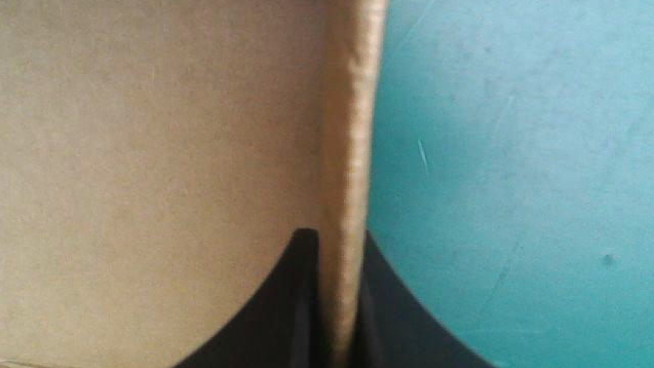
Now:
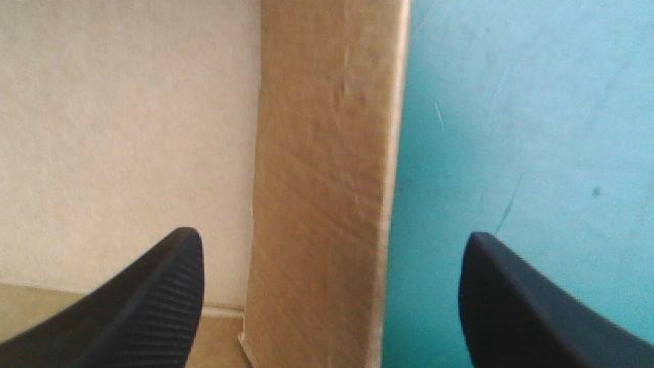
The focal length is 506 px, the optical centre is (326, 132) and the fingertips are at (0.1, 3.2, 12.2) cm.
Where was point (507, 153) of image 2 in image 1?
[504, 209]
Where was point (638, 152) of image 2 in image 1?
out of view
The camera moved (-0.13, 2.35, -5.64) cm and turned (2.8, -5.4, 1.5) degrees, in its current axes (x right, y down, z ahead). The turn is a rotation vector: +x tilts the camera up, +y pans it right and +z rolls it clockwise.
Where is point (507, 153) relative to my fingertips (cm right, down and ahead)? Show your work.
Match in image 1: (504, 209)
Lens distortion: small
With the camera's turn undone = (504, 209) rotated by (-2.8, 5.4, -1.5) degrees = (564, 233)
Parallax in y = 233 - 153 = 80 px
Pixels from centre = 233 - 132 = 101 px
Depth = (focal length · move down - pixels from centre · move ahead) / parallax = (506 · 2.35 - 101 · (-5.64)) / 80 = (1189.1 - (-569.64)) / 80 = 1758.74 / 80 = 22.0 cm
Right of the camera = (x - centre x) · depth / focal length = (507 - 326) · 22.0 / 506 = 7.9 cm
Down from the camera = (y - centre y) · depth / focal length = (153 - 132) · 22.0 / 506 = 0.9 cm
From the fingertips = (right, down, depth) - fingertips = (7.9, 0.9, 22.0) - (0.1, 3.2, 12.2) = (7.8, -2.3, 9.8) cm
Would the fingertips close on that exact spot? no
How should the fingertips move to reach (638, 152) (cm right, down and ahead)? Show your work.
Match in image 1: out of view, so can't triangulate
Estimated depth ≈ 21.9 cm
Right of the camera ≈ 13.3 cm
Down from the camera ≈ 0.9 cm
From the fingertips = (right, down, depth) - fingertips = (13.3, 0.9, 21.9) - (0.1, 3.2, 12.2) = (13.2, -2.3, 9.7) cm
Would the fingertips close on that exact spot? no
